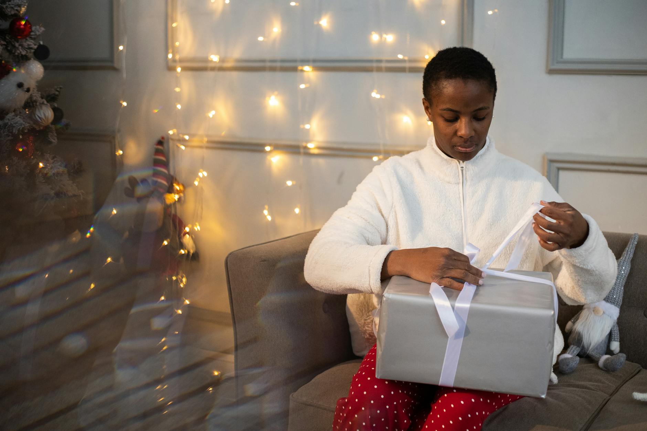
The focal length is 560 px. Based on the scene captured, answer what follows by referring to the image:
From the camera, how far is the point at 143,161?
2389 millimetres

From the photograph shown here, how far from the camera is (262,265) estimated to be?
1269 mm

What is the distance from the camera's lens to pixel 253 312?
1257mm

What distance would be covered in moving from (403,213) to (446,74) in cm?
30

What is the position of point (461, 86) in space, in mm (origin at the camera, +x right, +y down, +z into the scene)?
(267, -248, 1072)

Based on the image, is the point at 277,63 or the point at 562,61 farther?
the point at 277,63

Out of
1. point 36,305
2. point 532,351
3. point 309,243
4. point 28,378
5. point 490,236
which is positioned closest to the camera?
point 532,351

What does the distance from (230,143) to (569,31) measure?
4.15 feet

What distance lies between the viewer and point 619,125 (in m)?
1.61

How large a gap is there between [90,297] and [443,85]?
5.82 feet

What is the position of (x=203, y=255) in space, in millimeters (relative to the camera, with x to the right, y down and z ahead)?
(-508, 168, 2361)

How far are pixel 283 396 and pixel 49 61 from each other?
6.41 ft

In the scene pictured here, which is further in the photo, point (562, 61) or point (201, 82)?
point (201, 82)

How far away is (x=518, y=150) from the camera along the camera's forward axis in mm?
1740

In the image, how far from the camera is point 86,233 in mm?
2391

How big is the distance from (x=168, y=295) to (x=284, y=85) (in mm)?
980

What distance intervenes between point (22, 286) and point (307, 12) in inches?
59.5

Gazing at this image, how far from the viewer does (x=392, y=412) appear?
3.10 ft

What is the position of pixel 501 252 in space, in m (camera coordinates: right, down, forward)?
(0.38, 0.08, 1.17)

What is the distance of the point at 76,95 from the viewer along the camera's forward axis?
8.04ft

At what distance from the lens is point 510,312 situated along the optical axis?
32.6 inches

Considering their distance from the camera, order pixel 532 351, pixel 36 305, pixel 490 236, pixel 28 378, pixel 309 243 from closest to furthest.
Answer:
pixel 532 351, pixel 490 236, pixel 309 243, pixel 28 378, pixel 36 305

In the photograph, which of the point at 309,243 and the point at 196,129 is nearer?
the point at 309,243
